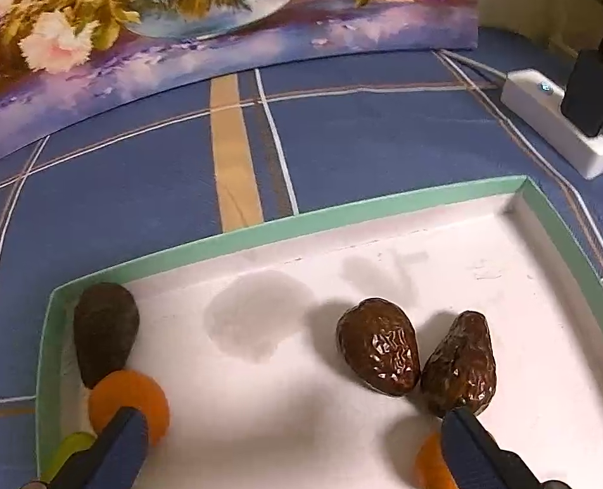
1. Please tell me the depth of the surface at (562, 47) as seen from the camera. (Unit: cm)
41.5 centimeters.
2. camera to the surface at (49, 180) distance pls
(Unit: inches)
11.6 inches.
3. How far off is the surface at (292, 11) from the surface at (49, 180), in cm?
27.5 centimeters.
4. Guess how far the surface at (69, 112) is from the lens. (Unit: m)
0.345 meters.
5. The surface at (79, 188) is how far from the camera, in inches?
10.9 inches.
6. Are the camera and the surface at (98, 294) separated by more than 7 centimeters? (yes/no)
Yes.
